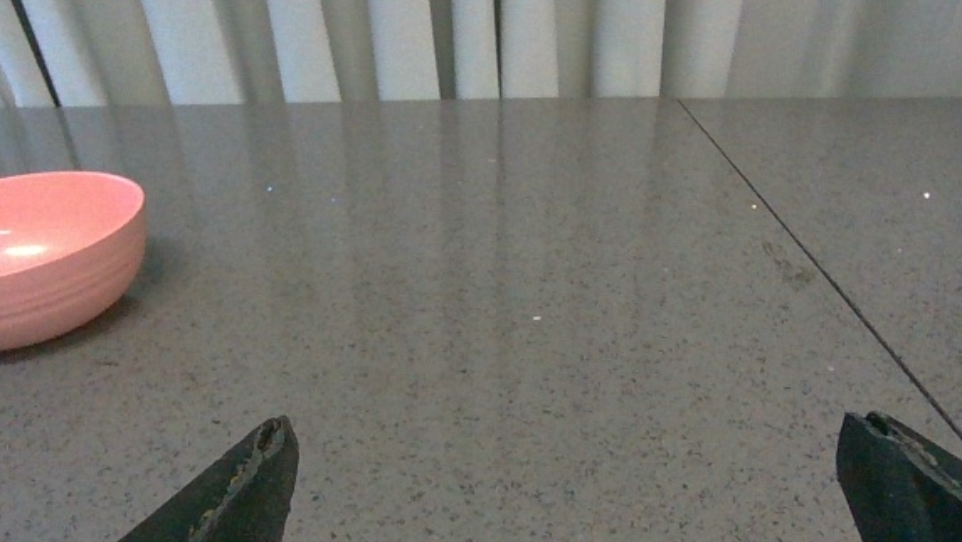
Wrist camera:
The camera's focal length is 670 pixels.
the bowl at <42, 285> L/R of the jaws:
left
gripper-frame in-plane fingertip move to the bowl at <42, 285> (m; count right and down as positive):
-0.211, 0.081
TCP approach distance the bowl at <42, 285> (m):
0.180
